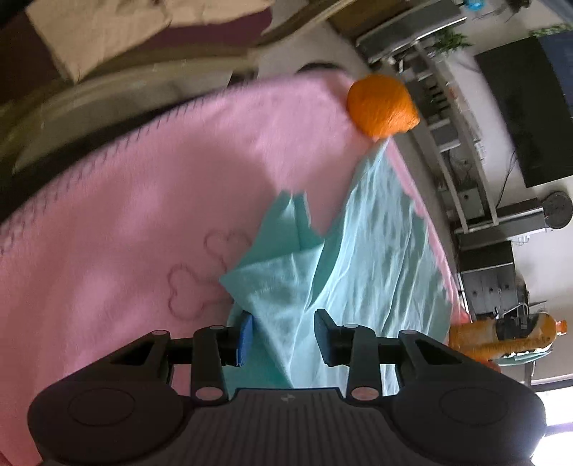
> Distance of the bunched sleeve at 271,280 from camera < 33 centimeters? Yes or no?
Yes.
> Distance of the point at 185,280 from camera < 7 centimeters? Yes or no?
No.
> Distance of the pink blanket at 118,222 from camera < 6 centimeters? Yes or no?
No.
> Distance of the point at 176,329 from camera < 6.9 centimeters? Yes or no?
No.
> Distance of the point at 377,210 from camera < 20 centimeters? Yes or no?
No.
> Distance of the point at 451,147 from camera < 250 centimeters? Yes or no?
Yes.
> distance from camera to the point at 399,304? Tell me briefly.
In this image, the depth of the point at 399,304 is roughly 32.8 centimeters.
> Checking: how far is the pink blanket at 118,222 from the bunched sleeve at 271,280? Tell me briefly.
distance from the pink blanket at 118,222 to the bunched sleeve at 271,280 is roughly 9.9 centimeters
